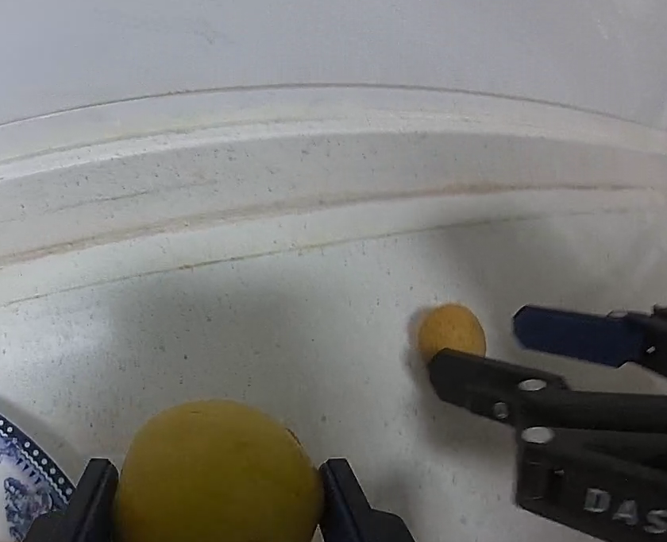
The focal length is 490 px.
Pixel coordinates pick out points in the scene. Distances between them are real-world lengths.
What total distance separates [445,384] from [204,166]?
0.446 feet

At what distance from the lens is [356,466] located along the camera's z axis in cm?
15.6

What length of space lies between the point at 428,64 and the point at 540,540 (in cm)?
22.4

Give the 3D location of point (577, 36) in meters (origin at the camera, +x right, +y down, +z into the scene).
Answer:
(0.170, -0.158, 0.270)

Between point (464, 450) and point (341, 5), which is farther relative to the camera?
point (341, 5)

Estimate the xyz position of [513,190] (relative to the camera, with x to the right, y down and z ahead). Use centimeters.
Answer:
(12.6, -5.8, 32.0)

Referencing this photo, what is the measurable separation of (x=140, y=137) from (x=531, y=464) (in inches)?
7.41

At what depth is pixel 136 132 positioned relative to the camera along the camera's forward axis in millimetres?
193

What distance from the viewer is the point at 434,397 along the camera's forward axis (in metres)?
0.184

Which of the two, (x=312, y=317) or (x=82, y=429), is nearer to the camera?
(x=82, y=429)

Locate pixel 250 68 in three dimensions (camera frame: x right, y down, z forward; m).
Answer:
(-0.032, -0.090, 0.202)

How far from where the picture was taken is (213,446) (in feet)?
0.289

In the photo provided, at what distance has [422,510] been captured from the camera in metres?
0.149

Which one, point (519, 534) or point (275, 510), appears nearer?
point (275, 510)

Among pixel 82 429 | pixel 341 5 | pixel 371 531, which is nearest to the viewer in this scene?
pixel 371 531

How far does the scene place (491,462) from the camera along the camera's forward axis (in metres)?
0.169

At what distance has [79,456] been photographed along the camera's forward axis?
0.134 meters

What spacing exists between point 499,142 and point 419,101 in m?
0.064

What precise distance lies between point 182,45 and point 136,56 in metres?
0.019

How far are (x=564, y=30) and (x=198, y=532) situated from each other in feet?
1.072

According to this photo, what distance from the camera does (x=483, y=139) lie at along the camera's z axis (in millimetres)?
278

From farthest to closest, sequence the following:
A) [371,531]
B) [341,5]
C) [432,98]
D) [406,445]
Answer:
[432,98] > [341,5] > [406,445] > [371,531]

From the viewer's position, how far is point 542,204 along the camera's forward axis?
12.60 inches
